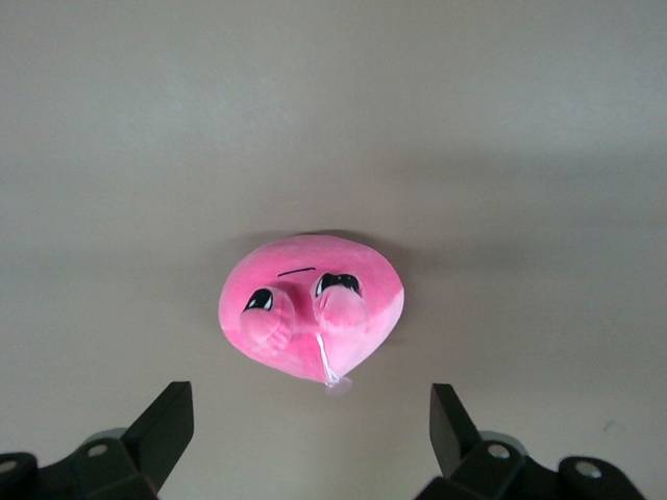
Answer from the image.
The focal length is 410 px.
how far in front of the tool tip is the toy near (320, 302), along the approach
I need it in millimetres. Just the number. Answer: 152
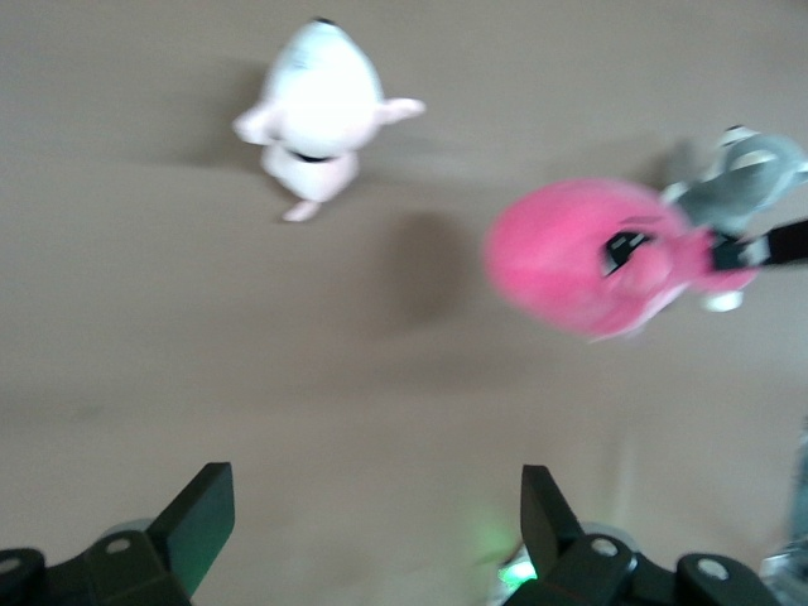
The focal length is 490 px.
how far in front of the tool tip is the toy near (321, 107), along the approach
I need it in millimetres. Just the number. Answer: 271
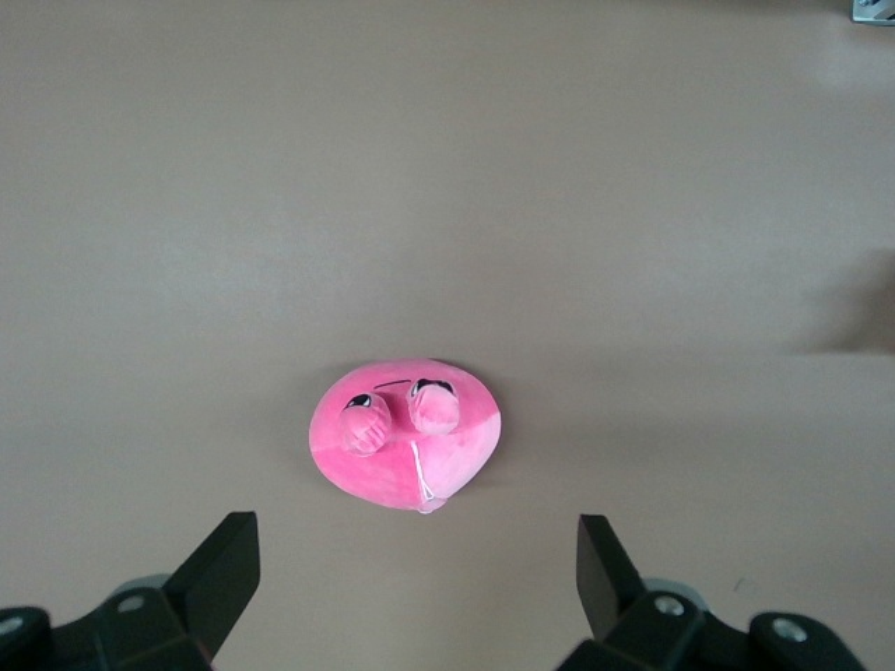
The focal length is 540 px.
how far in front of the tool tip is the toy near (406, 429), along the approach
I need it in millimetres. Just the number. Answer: 308
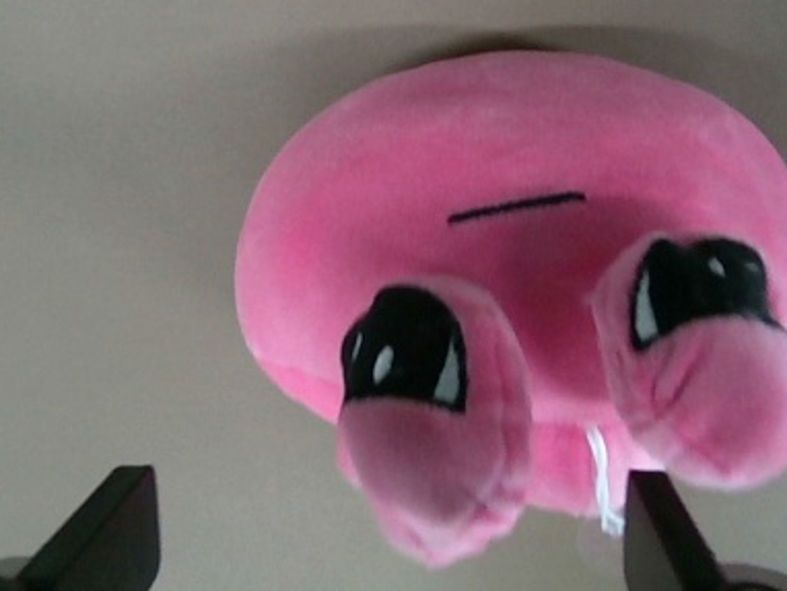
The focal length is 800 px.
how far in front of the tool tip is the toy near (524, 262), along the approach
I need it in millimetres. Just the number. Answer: 33
